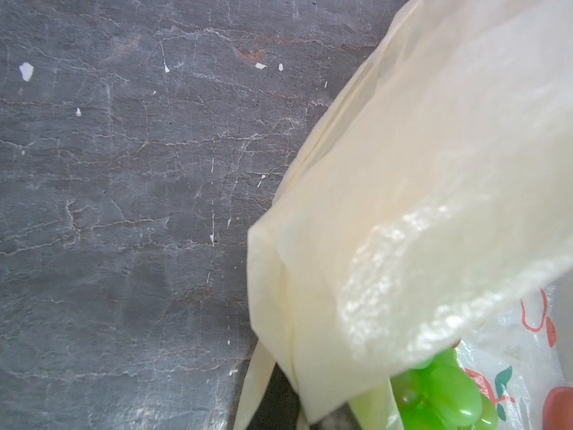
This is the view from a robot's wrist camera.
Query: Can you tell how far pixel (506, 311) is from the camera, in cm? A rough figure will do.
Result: It's roughly 16 cm from the lens.
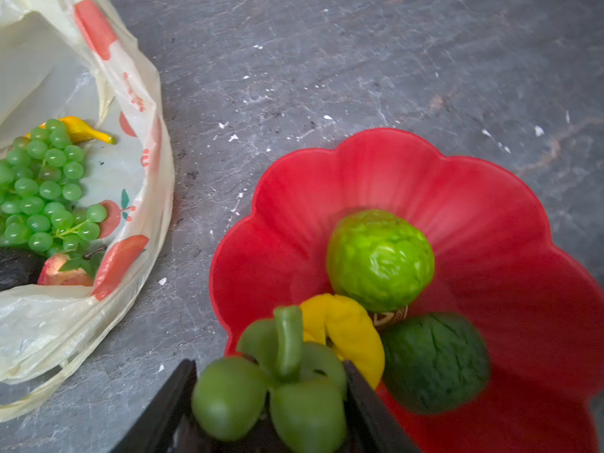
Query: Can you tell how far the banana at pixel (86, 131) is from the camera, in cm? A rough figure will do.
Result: It's roughly 28 cm from the lens.
